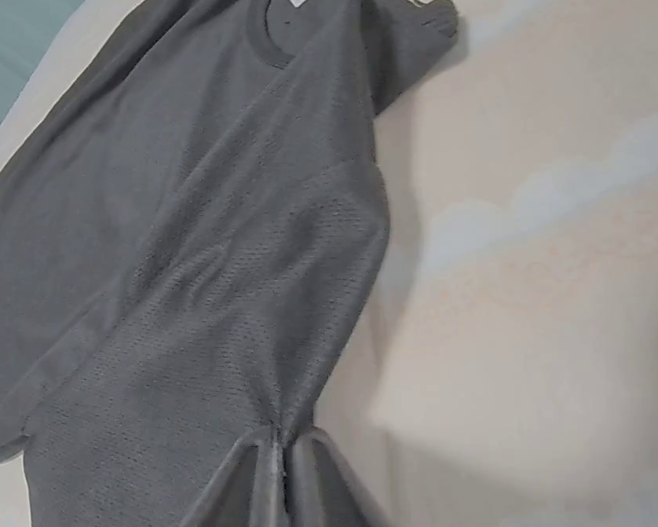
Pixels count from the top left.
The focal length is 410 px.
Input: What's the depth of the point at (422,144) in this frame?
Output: 0.12 metres
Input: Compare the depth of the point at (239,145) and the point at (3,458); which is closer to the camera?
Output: the point at (239,145)
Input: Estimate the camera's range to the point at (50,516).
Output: 0.13 metres
